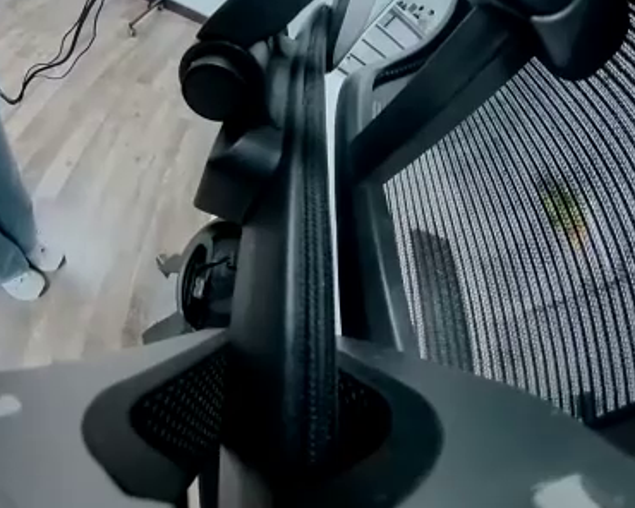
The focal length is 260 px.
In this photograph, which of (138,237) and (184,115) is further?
(184,115)

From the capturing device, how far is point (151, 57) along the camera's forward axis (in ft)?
3.51

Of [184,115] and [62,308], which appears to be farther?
[184,115]

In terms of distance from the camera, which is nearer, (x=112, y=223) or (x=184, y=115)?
(x=112, y=223)

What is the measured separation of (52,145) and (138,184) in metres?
0.42

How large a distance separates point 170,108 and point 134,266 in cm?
87.2

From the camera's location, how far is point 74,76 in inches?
29.11

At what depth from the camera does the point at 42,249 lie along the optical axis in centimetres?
60.9

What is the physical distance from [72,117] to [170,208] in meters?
0.65

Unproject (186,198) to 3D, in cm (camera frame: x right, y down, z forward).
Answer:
(-58.9, -24.2, 104.9)

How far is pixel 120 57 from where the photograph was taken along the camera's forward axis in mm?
930

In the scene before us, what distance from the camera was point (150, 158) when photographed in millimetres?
968

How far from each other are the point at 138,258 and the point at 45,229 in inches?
14.72

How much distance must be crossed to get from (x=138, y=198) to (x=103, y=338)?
1.885 feet

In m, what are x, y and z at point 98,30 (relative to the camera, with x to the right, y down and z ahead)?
(-1.277, -1.315, 0.841)

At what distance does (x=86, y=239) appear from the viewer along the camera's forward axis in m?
0.73

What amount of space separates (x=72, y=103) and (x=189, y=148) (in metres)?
0.62

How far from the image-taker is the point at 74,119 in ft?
2.41

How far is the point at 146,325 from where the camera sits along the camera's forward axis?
2.702 ft

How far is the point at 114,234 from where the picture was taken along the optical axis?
80.8cm

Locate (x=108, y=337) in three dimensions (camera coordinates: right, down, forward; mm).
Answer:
(-699, 321, 721)
